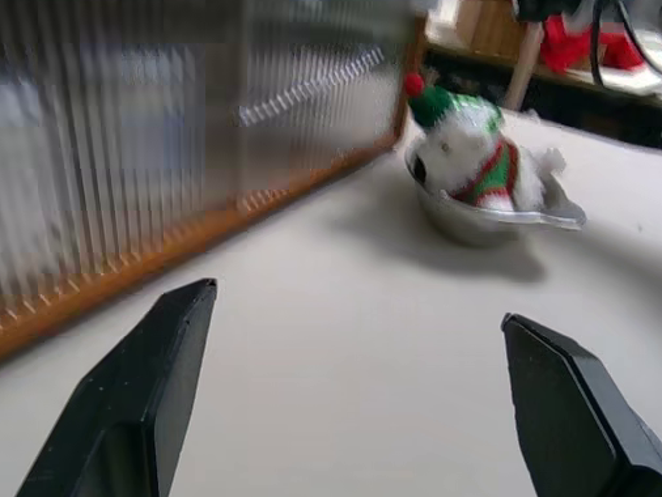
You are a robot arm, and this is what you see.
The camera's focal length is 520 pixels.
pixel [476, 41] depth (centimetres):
104.4
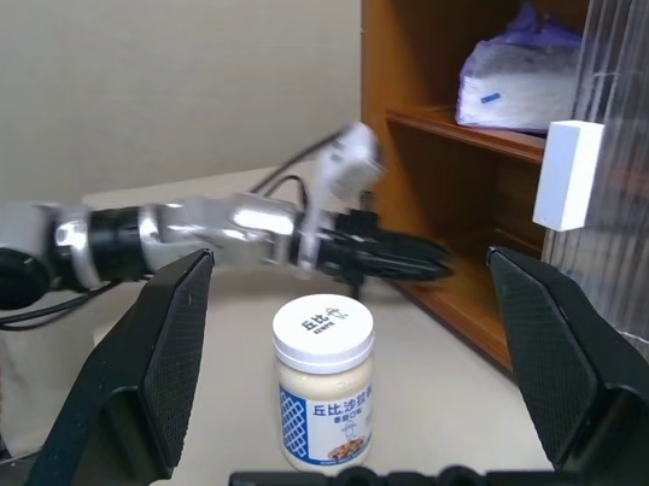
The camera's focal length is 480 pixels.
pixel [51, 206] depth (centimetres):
35.1
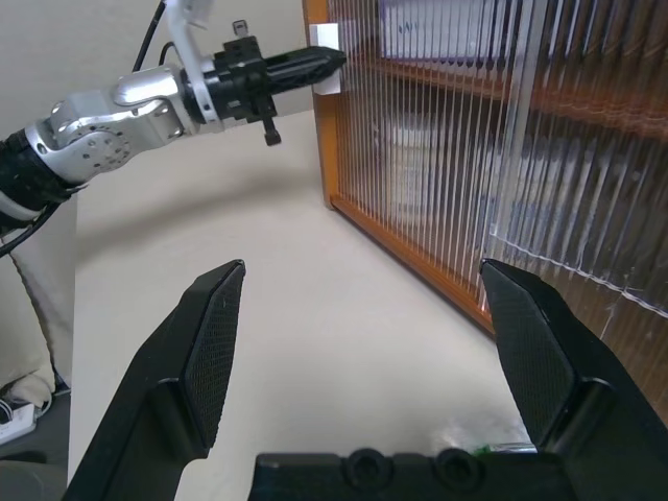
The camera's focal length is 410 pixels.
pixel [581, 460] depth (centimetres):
6.9
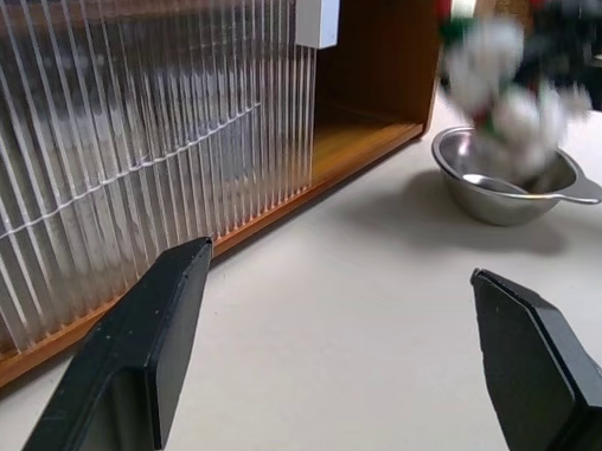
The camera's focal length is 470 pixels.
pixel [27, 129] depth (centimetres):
19.5
